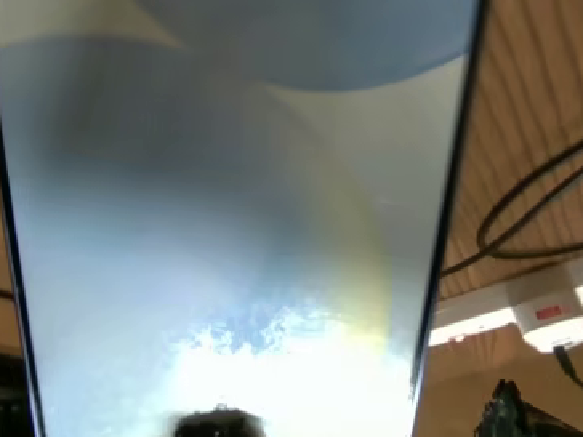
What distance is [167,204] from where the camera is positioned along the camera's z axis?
74 millimetres

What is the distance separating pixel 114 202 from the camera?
7.3 cm

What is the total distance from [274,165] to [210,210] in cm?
1.1

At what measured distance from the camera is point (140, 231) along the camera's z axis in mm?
75

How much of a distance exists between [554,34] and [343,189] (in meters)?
0.19

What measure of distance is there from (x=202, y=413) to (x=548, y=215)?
333 mm

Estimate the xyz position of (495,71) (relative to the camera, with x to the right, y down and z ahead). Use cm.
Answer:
(8.6, -6.2, 23.2)

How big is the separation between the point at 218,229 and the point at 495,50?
0.18 metres

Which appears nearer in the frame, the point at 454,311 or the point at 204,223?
the point at 204,223

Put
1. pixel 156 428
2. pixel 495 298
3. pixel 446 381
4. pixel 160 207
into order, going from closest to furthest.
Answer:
pixel 160 207, pixel 156 428, pixel 495 298, pixel 446 381

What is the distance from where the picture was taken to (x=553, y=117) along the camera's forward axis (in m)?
0.27

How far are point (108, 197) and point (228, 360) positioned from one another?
0.03 metres

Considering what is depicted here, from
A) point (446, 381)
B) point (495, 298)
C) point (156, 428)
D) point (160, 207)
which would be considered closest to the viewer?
point (160, 207)

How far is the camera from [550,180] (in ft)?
1.07

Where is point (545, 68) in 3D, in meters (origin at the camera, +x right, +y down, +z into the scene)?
(0.108, -0.065, 0.237)

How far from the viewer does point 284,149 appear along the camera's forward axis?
73mm

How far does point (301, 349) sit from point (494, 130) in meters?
0.22

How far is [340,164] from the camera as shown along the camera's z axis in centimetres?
7.5

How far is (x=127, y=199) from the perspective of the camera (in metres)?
0.07

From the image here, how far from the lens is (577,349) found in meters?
0.78

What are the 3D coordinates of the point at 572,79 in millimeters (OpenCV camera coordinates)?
(125, -62, 247)

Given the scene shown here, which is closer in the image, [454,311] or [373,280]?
[373,280]
